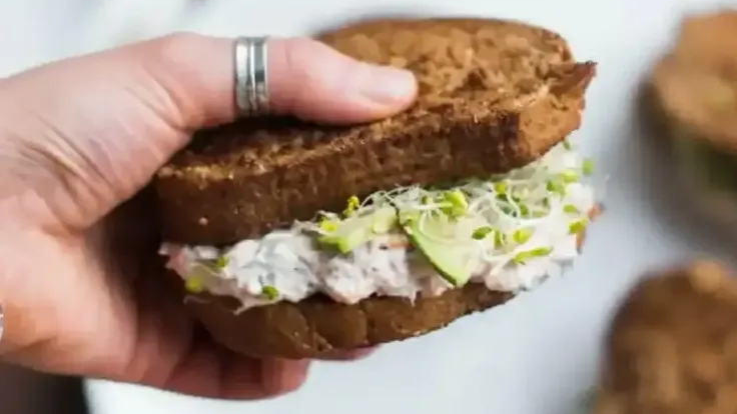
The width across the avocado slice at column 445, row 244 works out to 14 mm.
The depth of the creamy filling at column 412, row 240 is 482 mm.
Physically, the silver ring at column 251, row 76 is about 20 mm in length.
